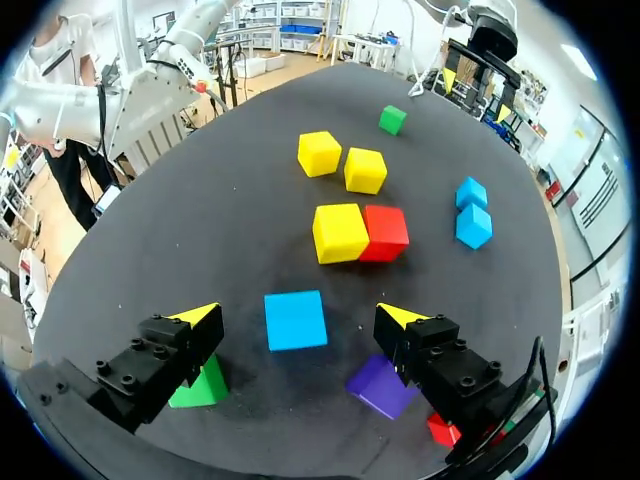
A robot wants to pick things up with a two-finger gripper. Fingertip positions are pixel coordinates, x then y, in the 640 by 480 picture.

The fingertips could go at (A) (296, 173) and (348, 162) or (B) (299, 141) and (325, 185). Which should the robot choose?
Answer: B

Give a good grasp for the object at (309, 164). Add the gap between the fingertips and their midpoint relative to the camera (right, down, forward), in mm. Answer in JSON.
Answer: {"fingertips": [[291, 164], [342, 155]], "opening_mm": 54, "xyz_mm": [11, -71, 195]}

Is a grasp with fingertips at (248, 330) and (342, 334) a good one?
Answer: Yes

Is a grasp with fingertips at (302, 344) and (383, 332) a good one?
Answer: No

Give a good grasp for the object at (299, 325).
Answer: [[252, 327], [337, 321]]

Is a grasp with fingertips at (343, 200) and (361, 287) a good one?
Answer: Yes

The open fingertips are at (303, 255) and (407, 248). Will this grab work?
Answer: Yes

